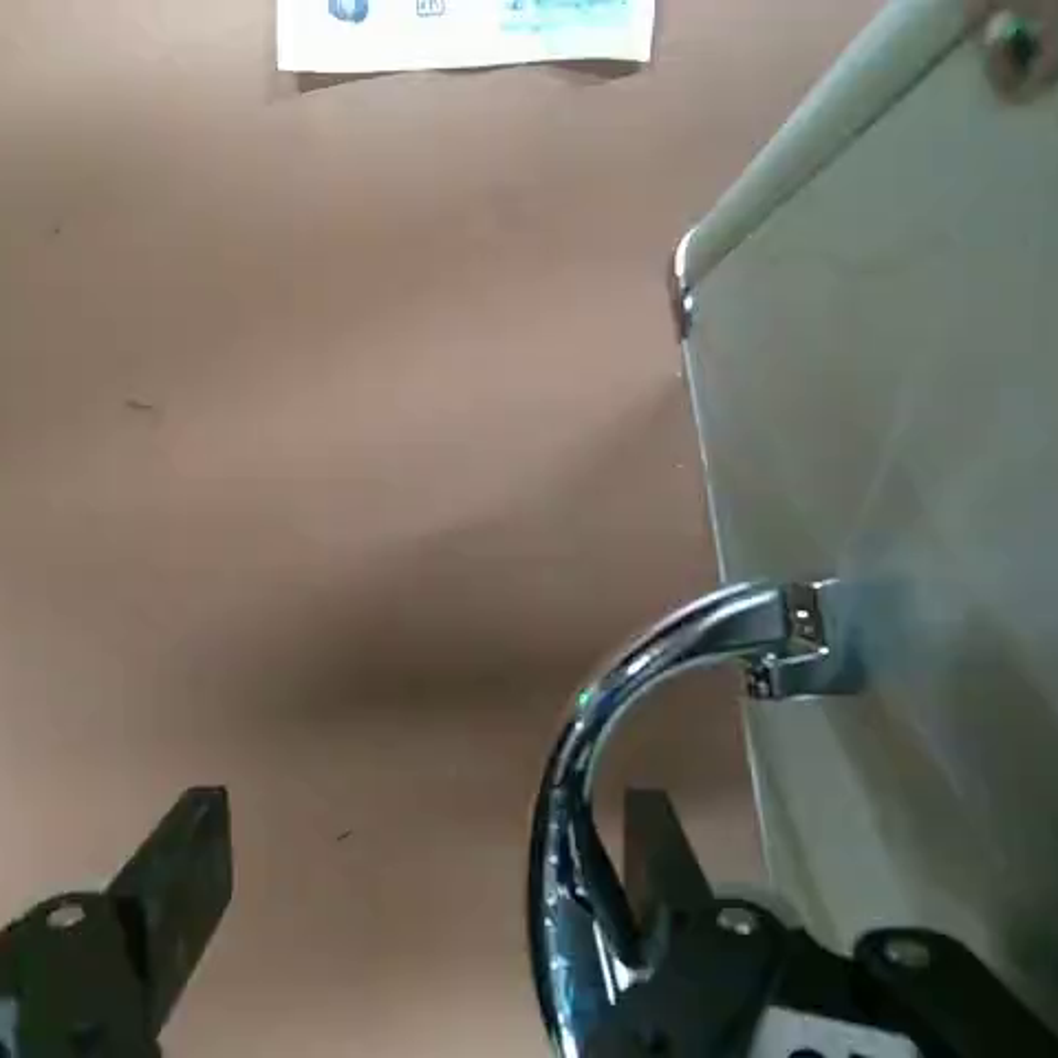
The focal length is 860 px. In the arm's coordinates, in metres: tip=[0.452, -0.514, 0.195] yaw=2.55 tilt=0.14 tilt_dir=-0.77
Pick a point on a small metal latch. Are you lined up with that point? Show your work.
Small metal latch: pixel (1034, 38)
Going straight down, the gripper lands at: (528, 618)
Gap right in the image ~ 0.074 m
Gap up in the image ~ 0.109 m
Image right, in the arm's axes = (cos(yaw), sin(yaw)) = (cos(2.55), sin(2.55)) = (-0.830, 0.558)
Image up, in the arm's axes = (-sin(yaw), cos(yaw)) = (-0.558, -0.830)
Move = gap right * image right + gap up * image up = 0.074 * (-0.830, 0.558) + 0.109 * (-0.558, -0.830) = (-0.122, -0.049) m
Target = tip + move = (0.452, -0.514) + (-0.122, -0.049) = (0.330, -0.563) m
Distance to move = sqrt((-0.122)**2 + (-0.049)**2) = 0.131 m
Lined up (within 0.02 m)? 0.131 >= 0.02, so no
